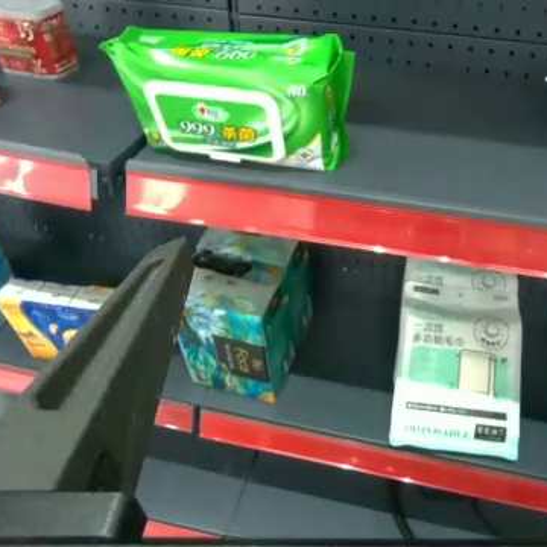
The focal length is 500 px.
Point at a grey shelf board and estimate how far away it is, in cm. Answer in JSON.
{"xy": [64, 120], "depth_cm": 47.2}
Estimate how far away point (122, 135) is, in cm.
45.3
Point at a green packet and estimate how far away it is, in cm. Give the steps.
Location: (239, 96)
Endpoints: (129, 94), (346, 102)
Size in the image = √((346 − 129)² + (102 − 94)²) = 217 px
Physical size ≈ 17.5 cm
Depth = focal length × physical size ÷ size in the image = 500 × 17.5 ÷ 217 = 40.3 cm
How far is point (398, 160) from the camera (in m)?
0.46
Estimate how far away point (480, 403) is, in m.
0.66
